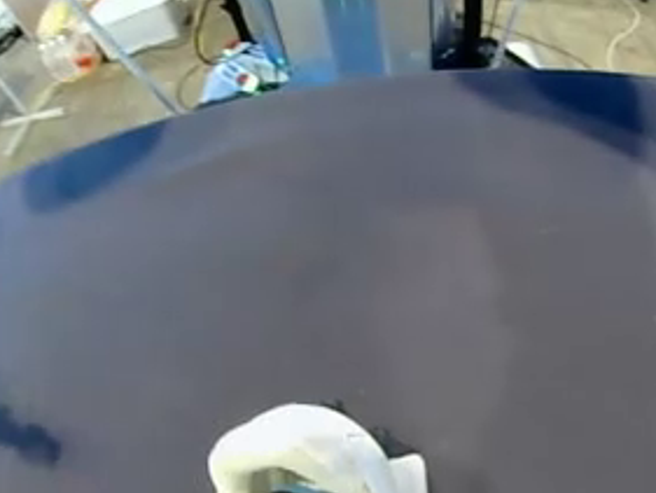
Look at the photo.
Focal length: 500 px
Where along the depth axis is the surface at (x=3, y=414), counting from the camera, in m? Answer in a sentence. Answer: From where the picture was taken, the surface at (x=3, y=414) is about 0.299 metres away.
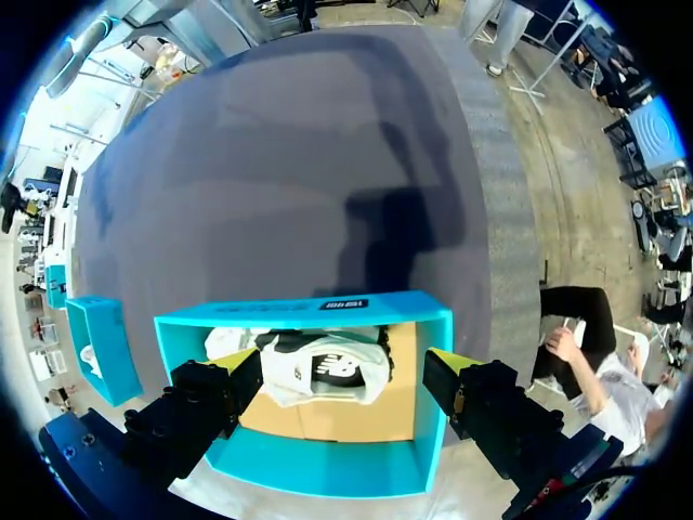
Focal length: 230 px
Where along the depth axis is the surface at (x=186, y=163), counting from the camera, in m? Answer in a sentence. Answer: From where the picture was taken, the surface at (x=186, y=163) is about 0.376 metres away.
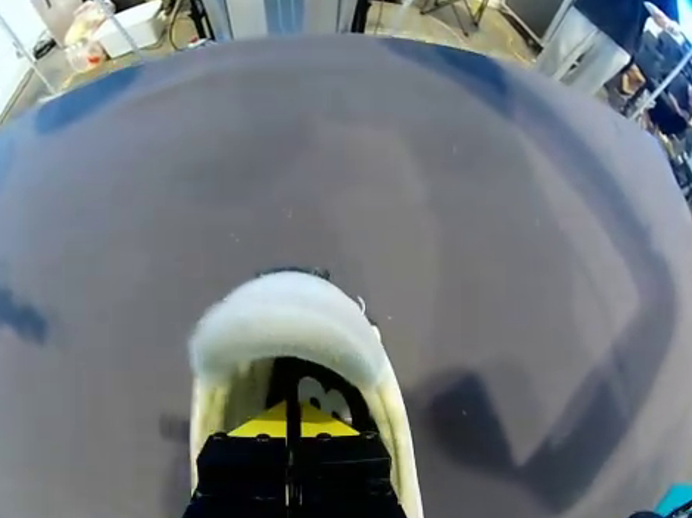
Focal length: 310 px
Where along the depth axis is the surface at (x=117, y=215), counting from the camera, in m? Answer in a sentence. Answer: From where the picture was taken, the surface at (x=117, y=215) is about 0.180 metres away.
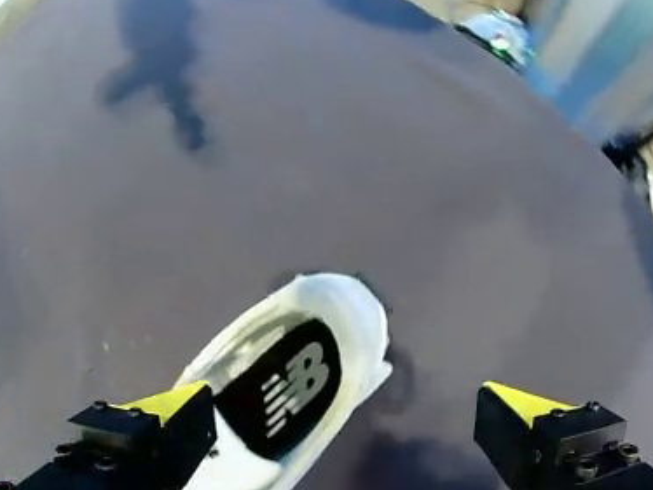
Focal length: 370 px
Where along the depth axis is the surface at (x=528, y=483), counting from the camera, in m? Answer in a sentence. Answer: From where the picture was taken, the surface at (x=528, y=483) is about 0.068 metres away.
